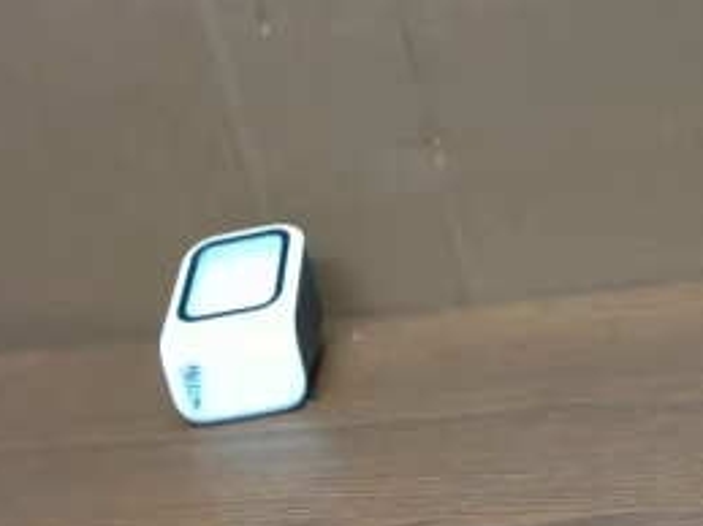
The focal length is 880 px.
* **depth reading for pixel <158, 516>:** 19.2in
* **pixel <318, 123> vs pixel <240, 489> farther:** Pixel <318, 123>
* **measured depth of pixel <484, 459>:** 17.9in
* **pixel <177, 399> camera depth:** 22.5in
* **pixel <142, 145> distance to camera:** 27.5in
